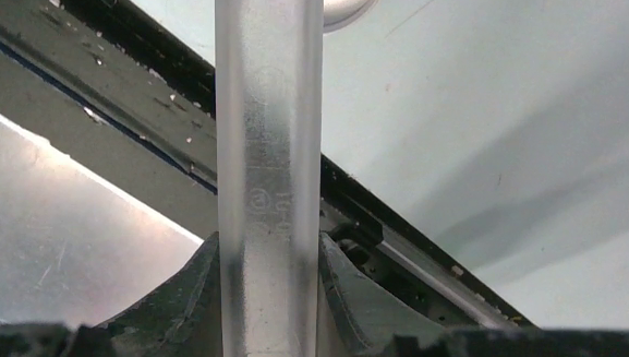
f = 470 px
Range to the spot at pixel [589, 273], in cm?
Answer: ~43.3 centimetres.
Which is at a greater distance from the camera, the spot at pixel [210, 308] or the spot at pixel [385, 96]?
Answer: The spot at pixel [385, 96].
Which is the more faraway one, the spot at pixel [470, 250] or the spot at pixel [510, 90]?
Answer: The spot at pixel [470, 250].
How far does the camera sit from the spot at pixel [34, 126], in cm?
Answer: ~35.1 centimetres.
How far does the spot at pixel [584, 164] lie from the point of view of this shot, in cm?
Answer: ~35.3 centimetres.
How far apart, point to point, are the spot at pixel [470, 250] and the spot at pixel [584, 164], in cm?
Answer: ~11.7 centimetres.
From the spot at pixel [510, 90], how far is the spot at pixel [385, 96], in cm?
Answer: ~8.0 centimetres.
